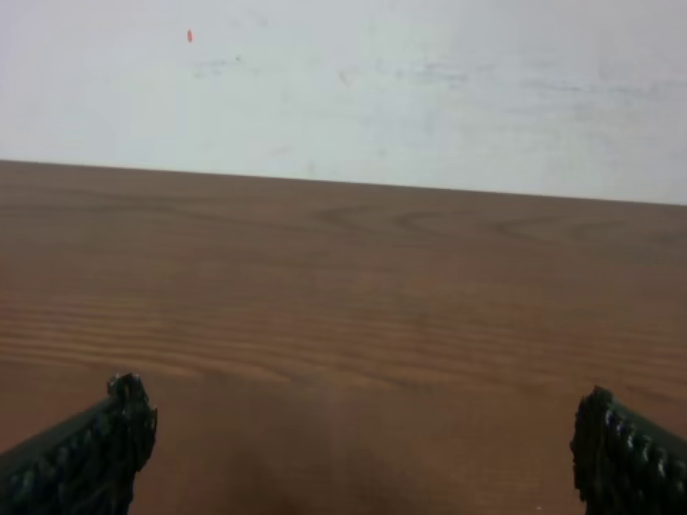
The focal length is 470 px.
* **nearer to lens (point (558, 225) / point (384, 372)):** point (384, 372)
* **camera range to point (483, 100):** 56.1 centimeters
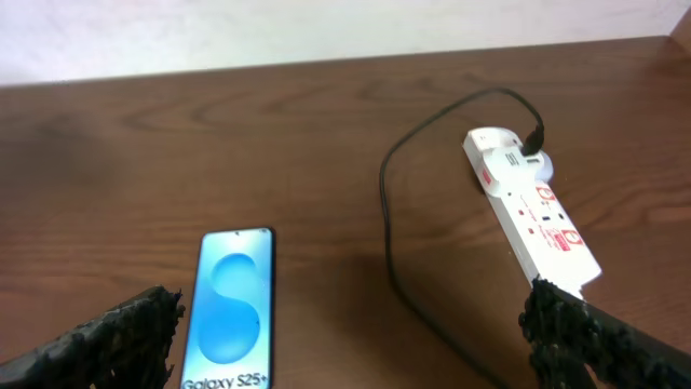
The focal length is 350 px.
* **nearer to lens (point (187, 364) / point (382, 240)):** point (187, 364)
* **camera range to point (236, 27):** 50.0 centimeters
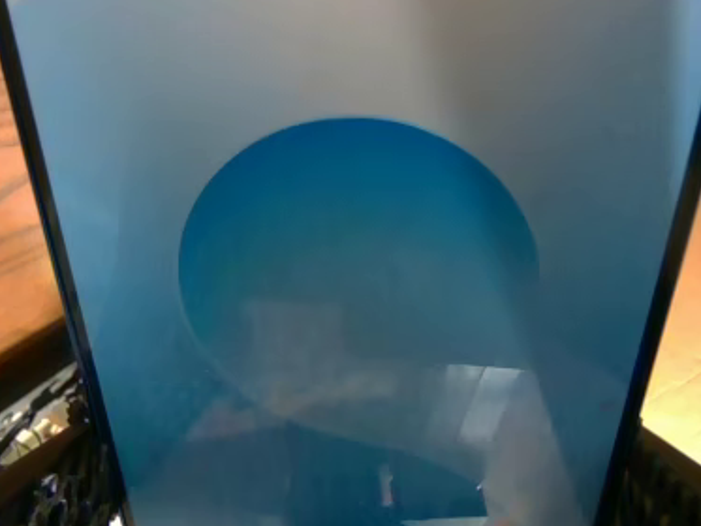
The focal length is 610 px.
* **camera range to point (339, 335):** 8.4 centimeters
